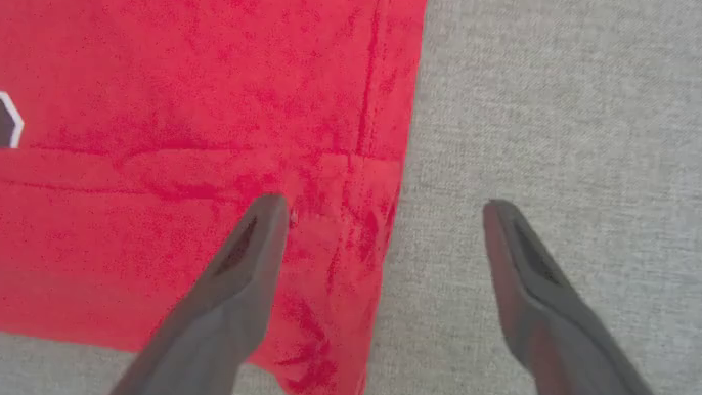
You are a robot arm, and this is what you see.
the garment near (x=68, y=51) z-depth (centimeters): 18.8
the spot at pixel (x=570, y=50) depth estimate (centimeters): 16.9
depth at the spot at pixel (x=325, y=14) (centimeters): 17.7
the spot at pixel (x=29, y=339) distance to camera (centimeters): 19.7
